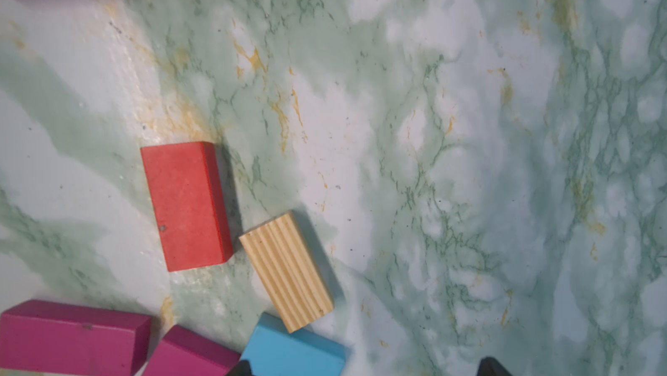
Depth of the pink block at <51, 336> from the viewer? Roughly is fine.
0.14 metres.
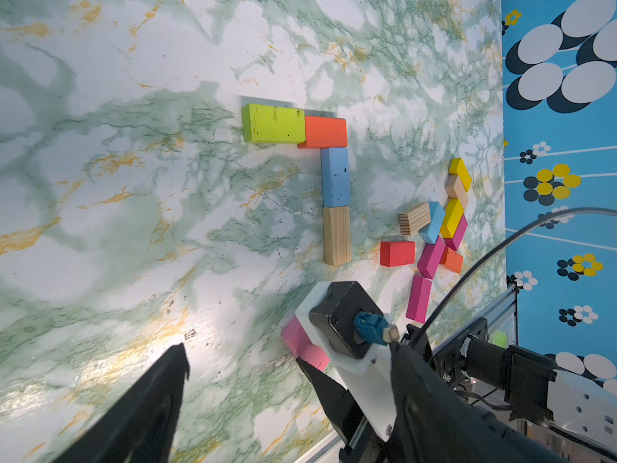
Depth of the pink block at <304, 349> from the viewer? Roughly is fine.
0.27 metres.
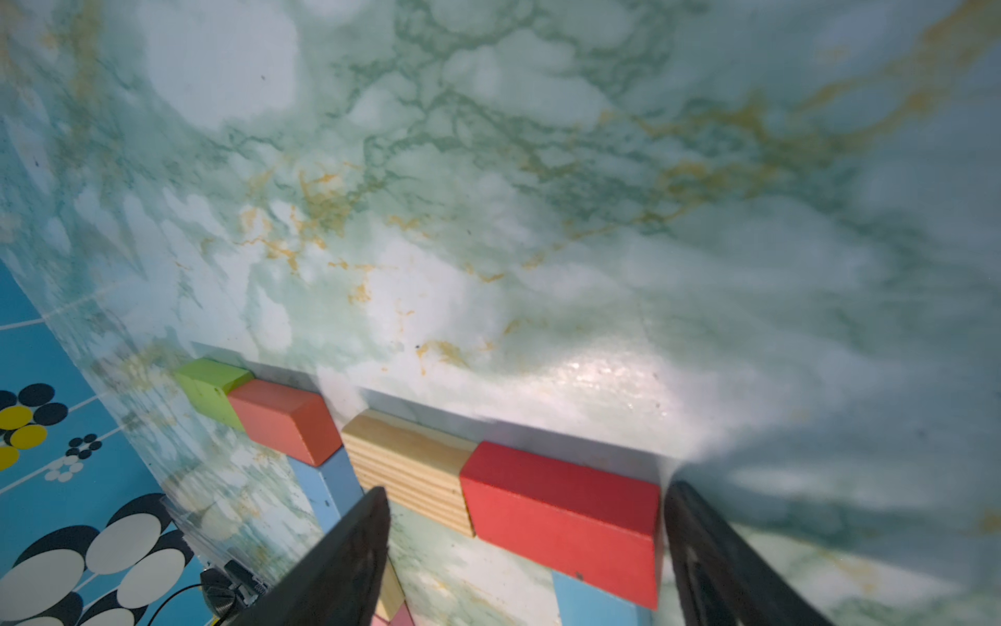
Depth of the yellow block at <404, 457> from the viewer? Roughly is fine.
0.12 metres.
